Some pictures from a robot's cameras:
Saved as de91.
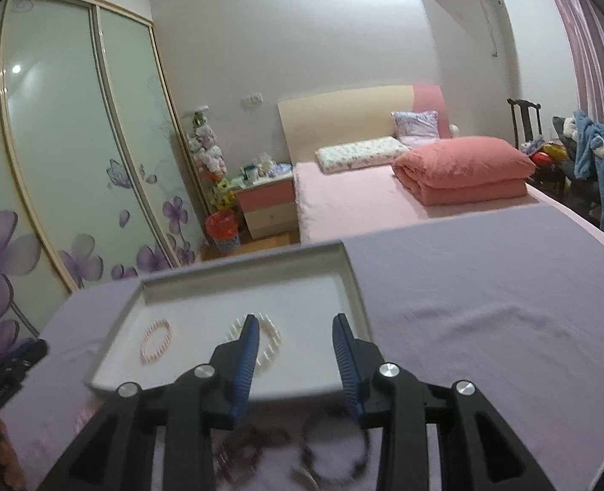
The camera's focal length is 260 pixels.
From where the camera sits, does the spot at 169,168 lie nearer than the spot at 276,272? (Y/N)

N

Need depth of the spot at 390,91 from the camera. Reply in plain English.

It's roughly 1.8m from the lens.

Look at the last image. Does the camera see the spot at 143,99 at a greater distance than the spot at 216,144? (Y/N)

N

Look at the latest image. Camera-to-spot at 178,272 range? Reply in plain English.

It's 0.4m away.

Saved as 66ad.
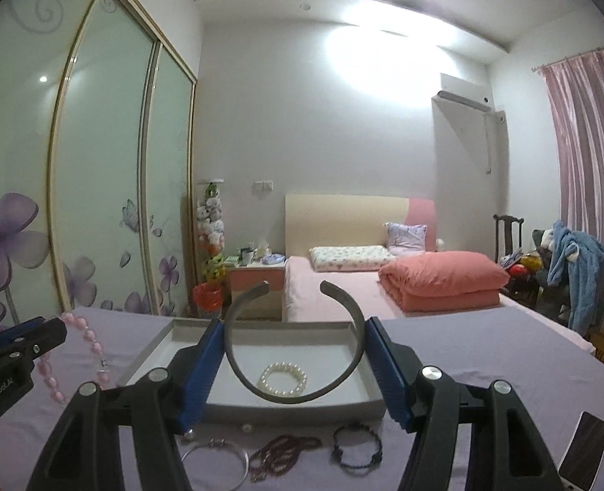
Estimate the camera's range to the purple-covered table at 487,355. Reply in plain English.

Depth: 0.3m.

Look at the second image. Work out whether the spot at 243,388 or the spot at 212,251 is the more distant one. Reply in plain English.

The spot at 212,251 is further away.

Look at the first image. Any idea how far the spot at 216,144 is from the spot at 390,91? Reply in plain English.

I get 1.5m.

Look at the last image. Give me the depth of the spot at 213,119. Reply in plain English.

The camera is 2.1m from the spot at 213,119.

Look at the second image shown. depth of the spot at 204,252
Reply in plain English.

That's 2.2m.

